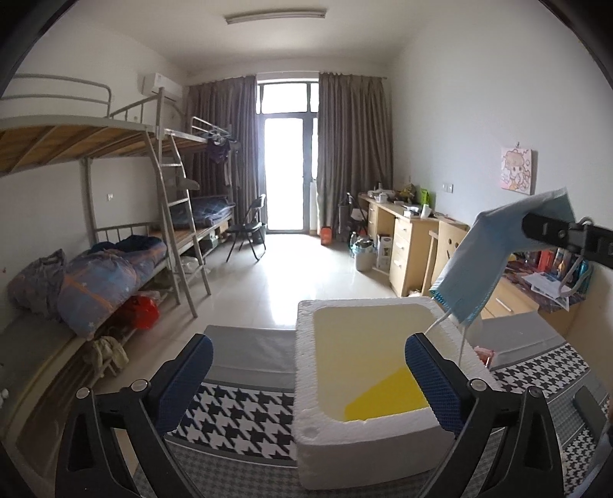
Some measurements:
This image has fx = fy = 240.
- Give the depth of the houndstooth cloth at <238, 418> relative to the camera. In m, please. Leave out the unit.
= 0.27
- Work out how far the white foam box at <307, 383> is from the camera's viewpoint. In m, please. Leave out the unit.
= 0.16
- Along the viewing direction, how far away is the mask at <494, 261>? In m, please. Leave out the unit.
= 0.13
